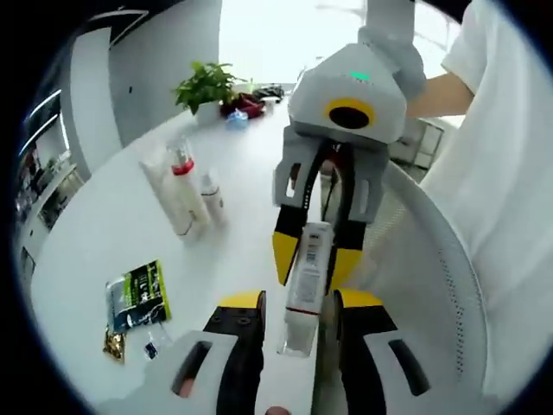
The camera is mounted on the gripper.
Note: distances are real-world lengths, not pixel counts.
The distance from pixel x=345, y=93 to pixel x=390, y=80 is 3 centimeters.
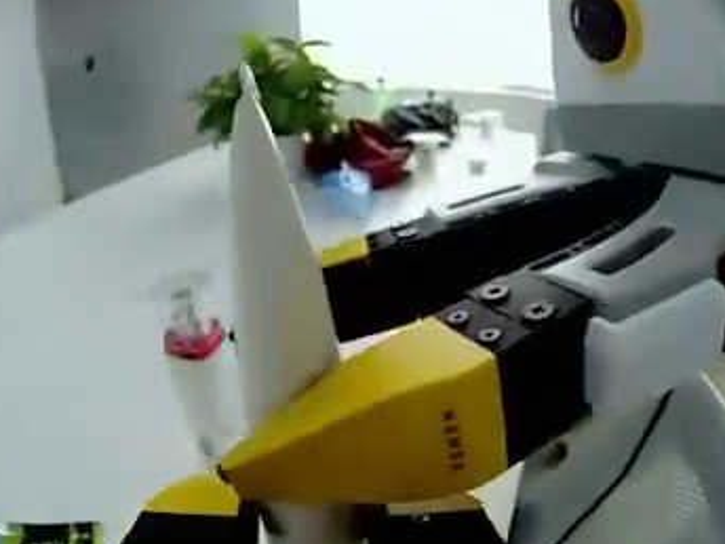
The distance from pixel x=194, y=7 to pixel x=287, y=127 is 204 centimeters.
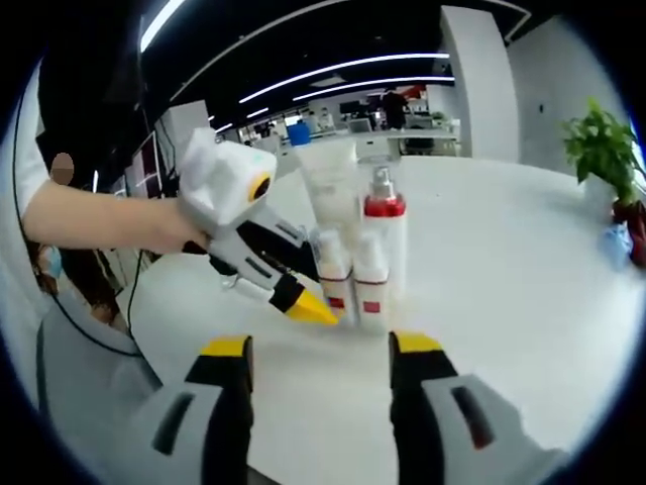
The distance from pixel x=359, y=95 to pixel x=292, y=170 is 358 centimeters.
